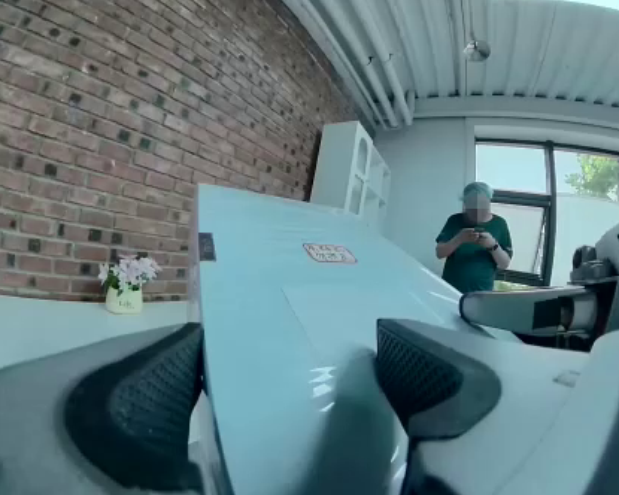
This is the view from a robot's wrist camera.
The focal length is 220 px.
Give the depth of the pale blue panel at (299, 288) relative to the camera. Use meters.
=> I'd say 0.122m.
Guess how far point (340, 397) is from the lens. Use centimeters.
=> 8.1cm, roughly.
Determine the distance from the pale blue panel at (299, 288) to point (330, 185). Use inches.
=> Estimated: 51.8in.
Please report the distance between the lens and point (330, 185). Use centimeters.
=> Looks like 136.5cm.
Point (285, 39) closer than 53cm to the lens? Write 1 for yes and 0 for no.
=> 0
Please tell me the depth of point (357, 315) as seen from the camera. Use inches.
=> I'd estimate 4.7in.
